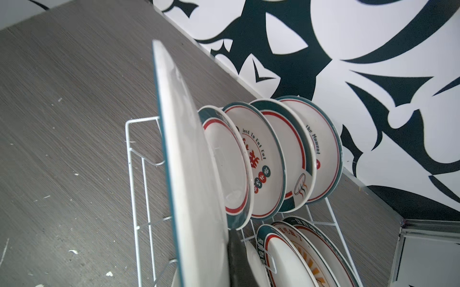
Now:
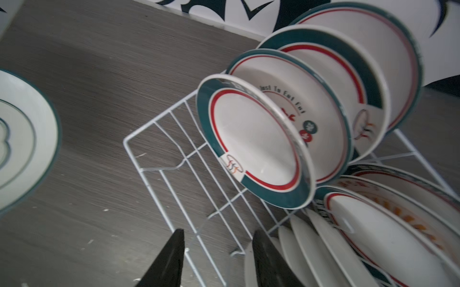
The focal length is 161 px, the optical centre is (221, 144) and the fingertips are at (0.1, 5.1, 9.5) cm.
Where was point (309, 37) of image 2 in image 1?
[282, 111]
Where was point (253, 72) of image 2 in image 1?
[239, 117]
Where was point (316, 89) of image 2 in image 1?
[274, 146]
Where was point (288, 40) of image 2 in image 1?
[270, 107]
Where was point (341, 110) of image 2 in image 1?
[283, 167]
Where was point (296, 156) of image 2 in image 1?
[248, 187]
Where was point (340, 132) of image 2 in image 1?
[280, 183]
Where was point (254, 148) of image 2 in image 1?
[223, 171]
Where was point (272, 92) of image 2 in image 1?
[249, 136]
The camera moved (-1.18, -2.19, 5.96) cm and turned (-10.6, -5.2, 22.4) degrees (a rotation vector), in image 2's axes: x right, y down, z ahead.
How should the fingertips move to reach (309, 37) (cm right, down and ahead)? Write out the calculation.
Match in image 1: (282, 111)
Lens distortion: small
Corrected for the turn = (282, 111) rotated by (10.6, 5.2, -22.4) degrees = (279, 50)
Shift in x = 279 - 309 = -30 px
Pixels from centre = 279 - 221 = 58 px
Depth = (focal length · move right - pixels from centre · move ahead) / shift = (161 · (-1.18) - 58 · 5.96) / (-30) = (-189.98 - 345.68) / (-30) = -535.66 / (-30) = 17.9 cm
Right of the camera ≈ 9.8 cm
Down from the camera ≈ -11.2 cm
Offset = (right, down, depth) - fingertips = (9.8, -11.2, 17.9) - (0.1, 5.1, 9.5) = (9.7, -16.3, 8.4) cm
Between the fingers? no
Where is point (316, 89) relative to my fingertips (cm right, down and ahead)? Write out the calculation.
Match in image 1: (274, 146)
Lens distortion: small
Corrected for the turn = (274, 146) rotated by (10.6, 5.2, -22.4) degrees = (283, 91)
Shift in x = 283 - 316 = -33 px
Pixels from centre = 283 - 221 = 62 px
Depth = (focal length · move right - pixels from centre · move ahead) / shift = (161 · (-1.18) - 62 · 5.96) / (-33) = (-189.98 - 369.52) / (-33) = -559.5 / (-33) = 17.0 cm
Right of the camera ≈ 10.0 cm
Down from the camera ≈ -5.5 cm
Offset = (right, down, depth) - fingertips = (10.0, -5.5, 17.0) - (0.1, 5.1, 9.5) = (9.9, -10.6, 7.5) cm
Between the fingers? no
